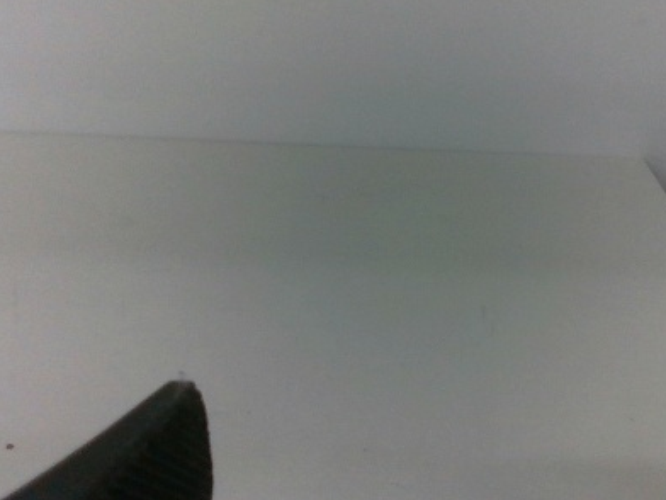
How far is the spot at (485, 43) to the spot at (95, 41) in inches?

11.9

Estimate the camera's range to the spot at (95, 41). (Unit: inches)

24.1

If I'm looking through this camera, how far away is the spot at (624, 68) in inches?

23.5

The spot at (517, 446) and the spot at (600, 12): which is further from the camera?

spot at (600, 12)

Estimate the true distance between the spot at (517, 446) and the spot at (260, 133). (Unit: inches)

15.0

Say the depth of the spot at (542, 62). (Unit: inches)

23.5

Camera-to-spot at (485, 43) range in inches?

23.4

